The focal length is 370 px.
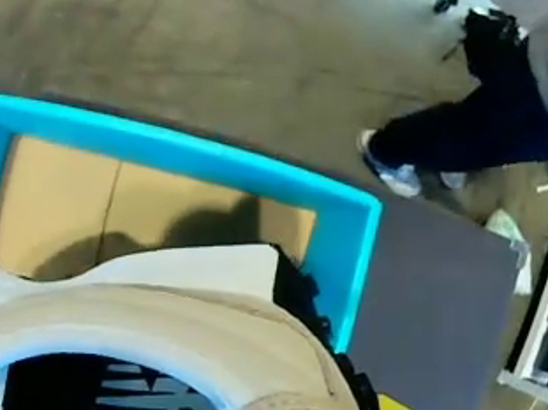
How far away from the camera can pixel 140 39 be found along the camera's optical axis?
3.592 feet

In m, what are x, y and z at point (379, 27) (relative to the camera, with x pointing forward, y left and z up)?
(1.266, -0.363, 0.693)

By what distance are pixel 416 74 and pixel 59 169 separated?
1291 mm

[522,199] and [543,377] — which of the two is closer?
[543,377]

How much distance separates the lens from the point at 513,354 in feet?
4.37

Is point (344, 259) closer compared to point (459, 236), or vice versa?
point (344, 259)

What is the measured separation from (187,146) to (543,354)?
1.65m

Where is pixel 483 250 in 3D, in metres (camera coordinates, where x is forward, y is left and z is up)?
(0.437, -0.278, -0.056)

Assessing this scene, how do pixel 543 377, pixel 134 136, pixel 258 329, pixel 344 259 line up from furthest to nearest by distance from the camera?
pixel 543 377 → pixel 344 259 → pixel 134 136 → pixel 258 329

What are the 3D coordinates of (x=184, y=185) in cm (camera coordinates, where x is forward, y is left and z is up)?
(36.5, 9.0, 2.1)

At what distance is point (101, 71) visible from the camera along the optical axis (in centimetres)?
106.3

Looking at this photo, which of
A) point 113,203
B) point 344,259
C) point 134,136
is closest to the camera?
point 134,136

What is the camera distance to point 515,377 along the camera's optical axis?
4.041 ft

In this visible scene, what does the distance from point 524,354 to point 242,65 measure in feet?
5.32

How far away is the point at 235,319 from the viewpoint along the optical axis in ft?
0.27

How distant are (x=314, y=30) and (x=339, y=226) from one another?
43.63 inches

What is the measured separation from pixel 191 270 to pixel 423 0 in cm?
162.4

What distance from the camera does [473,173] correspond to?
134.5 cm

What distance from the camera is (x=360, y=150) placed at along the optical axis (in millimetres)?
1201

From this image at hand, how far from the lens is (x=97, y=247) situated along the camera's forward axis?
1.139 feet

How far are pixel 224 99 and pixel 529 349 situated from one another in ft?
5.17

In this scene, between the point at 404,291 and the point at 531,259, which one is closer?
the point at 404,291

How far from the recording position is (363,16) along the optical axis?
4.127ft
